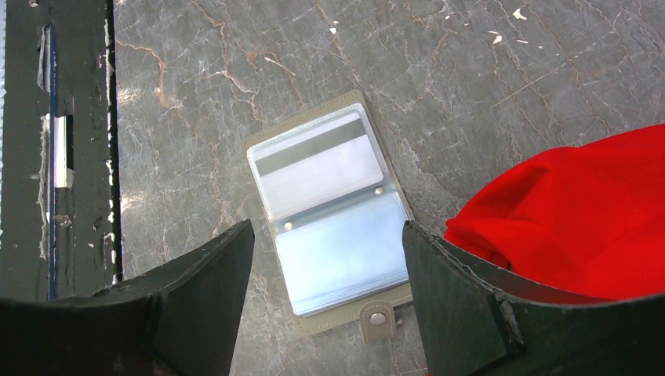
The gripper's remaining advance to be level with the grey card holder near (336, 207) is 2.5 in.
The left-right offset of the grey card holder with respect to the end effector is 0.2 in right.
